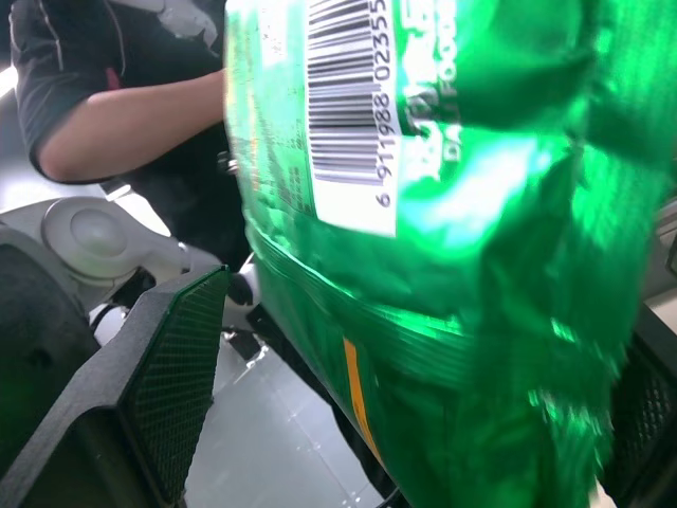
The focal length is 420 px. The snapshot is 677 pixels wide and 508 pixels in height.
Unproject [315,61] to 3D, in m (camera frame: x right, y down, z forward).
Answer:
(-0.003, -0.034, 0.073)

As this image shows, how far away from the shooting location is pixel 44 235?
0.23 metres

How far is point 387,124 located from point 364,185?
11 millimetres

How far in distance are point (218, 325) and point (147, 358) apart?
0.095ft

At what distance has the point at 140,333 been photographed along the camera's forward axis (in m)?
0.07

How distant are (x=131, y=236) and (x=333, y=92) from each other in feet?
0.80

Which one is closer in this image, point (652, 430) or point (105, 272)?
point (652, 430)

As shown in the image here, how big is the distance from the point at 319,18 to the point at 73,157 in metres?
0.53

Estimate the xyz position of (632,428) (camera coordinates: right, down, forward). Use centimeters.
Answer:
(4.6, 2.7, 6.3)

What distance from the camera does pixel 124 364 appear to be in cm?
6.2

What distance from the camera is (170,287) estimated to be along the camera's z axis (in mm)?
83

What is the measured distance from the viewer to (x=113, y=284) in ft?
0.86

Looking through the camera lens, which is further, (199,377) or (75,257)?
(75,257)

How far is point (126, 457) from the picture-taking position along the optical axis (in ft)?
0.20

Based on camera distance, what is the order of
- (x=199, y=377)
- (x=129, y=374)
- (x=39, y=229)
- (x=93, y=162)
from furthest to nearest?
1. (x=93, y=162)
2. (x=39, y=229)
3. (x=199, y=377)
4. (x=129, y=374)

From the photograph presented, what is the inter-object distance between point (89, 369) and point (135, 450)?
14 mm

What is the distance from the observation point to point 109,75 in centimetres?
55.3

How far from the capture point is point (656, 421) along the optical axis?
0.06 metres

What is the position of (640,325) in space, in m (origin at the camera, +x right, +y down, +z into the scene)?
(0.047, 0.011, 0.064)

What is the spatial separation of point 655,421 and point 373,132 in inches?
2.38

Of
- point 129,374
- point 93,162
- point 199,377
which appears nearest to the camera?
point 129,374

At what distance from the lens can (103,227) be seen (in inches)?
10.28

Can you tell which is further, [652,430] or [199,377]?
[199,377]
